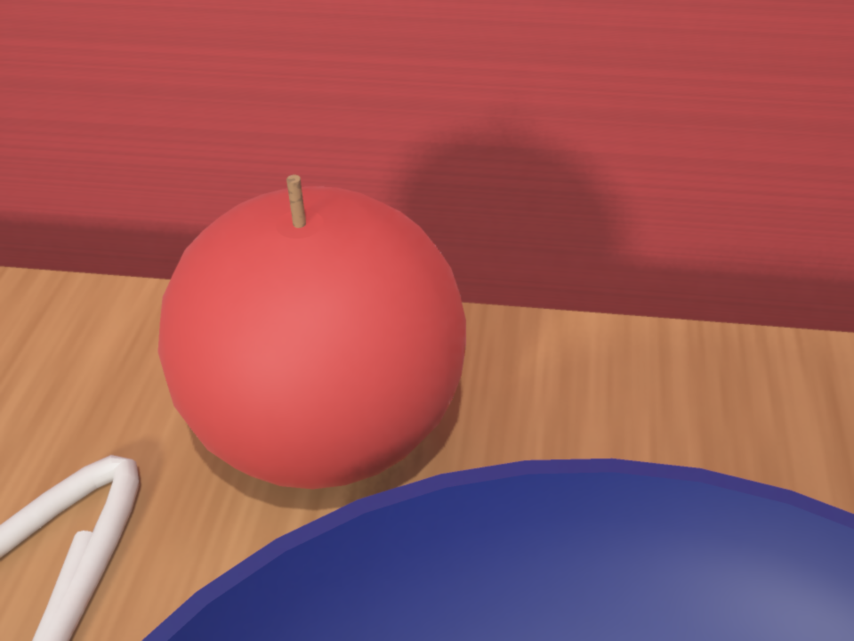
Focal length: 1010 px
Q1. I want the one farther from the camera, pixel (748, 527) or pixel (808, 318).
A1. pixel (808, 318)

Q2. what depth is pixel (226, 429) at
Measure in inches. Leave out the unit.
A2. 7.3

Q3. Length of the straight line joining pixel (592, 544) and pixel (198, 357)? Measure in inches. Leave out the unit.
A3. 3.1

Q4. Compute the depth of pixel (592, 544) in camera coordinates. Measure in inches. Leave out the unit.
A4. 6.8

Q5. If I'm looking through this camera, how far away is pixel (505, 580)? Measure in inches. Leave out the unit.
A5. 6.8

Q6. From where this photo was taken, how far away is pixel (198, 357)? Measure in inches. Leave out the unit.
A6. 7.2

